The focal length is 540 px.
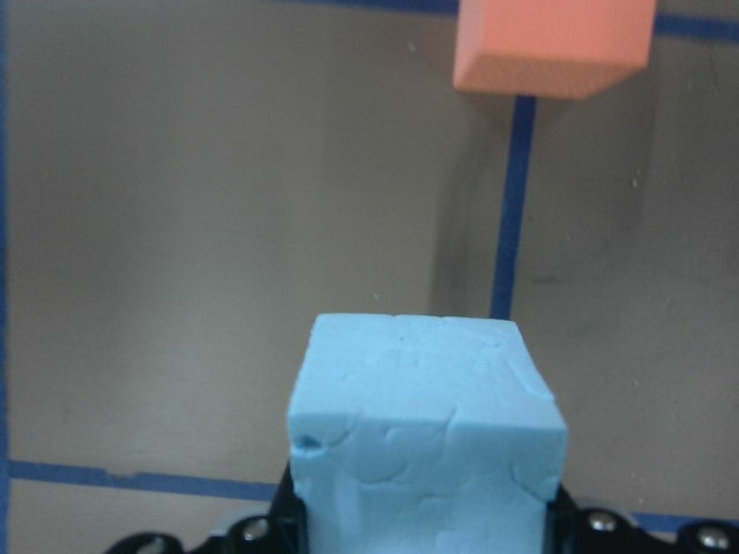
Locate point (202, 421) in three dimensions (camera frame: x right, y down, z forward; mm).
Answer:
(-83, 71, 264)

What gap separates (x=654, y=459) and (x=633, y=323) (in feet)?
0.234

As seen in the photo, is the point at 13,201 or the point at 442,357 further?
the point at 13,201

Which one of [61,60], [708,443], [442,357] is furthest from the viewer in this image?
[708,443]

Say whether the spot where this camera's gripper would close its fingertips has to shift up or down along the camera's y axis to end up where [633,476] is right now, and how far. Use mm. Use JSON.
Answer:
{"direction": "down", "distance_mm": 41}

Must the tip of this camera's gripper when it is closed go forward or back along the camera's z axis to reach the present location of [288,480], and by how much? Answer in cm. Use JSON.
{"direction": "back", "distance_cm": 3.3}

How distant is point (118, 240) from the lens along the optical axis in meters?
0.251

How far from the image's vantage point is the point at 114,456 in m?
0.267

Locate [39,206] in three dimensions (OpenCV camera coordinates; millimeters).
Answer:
(-154, -34, 249)

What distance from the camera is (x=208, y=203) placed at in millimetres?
249

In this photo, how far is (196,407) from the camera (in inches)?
10.36

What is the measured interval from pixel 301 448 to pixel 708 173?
231 millimetres

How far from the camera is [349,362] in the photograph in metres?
0.133

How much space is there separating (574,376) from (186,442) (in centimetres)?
19.4

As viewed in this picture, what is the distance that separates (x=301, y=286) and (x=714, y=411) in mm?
211

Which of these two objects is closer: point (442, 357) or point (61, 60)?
point (442, 357)

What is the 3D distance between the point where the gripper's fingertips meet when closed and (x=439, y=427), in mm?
55

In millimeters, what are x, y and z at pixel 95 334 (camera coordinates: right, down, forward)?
(-133, 27, 258)

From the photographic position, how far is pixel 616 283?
25.4 cm

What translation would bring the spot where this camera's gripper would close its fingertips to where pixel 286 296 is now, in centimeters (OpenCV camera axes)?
(-5.2, -5.0, 9.4)

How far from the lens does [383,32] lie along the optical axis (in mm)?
237

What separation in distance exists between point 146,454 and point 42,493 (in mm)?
59

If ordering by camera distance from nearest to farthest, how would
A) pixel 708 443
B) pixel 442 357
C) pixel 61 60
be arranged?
pixel 442 357, pixel 61 60, pixel 708 443

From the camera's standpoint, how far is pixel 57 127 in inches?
9.58

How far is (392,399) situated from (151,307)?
0.176 m

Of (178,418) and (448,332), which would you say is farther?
(178,418)

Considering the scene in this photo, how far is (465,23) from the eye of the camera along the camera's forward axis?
21.8cm
